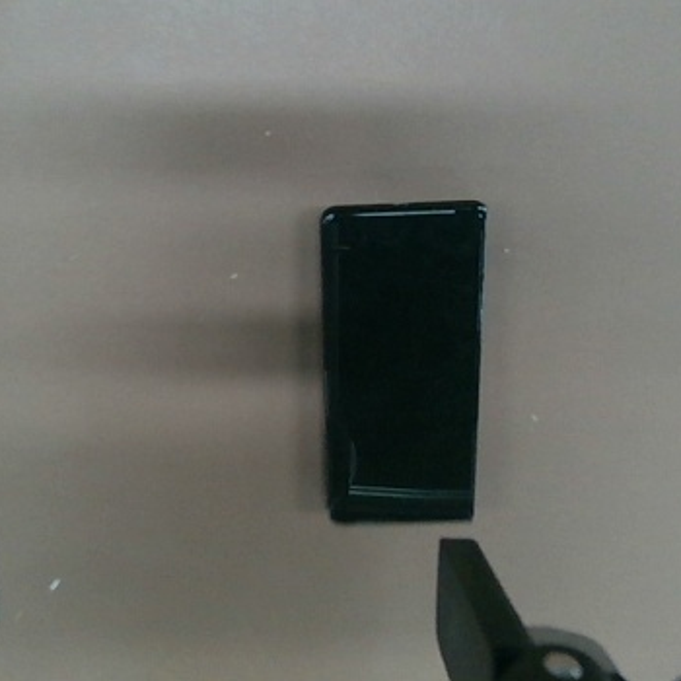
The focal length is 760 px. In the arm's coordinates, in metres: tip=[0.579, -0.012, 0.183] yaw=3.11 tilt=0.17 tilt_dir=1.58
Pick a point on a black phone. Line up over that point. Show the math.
Black phone: pixel (403, 366)
Where the gripper would land: (242, 294)
Error right in the image ≈ 0.073 m
Error up in the image ≈ -0.033 m
Image right, in the arm's axes = (cos(yaw), sin(yaw)) = (cos(3.11), sin(3.11)) = (-1.000, 0.032)
Image up, in the arm's axes = (-sin(yaw), cos(yaw)) = (-0.032, -1.000)
Move = error right × image right + error up × image up = 0.073 × (-1.000, 0.032) + (-0.033) × (-0.032, -1.000) = (-0.072, 0.035) m
Target = tip + move = (0.579, -0.012) + (-0.072, 0.035) = (0.507, 0.023) m
Distance to move = √((-0.072)² + 0.035²) = 0.080 m
Already lined up (within 0.02 m)? 0.080 ≥ 0.02, so no
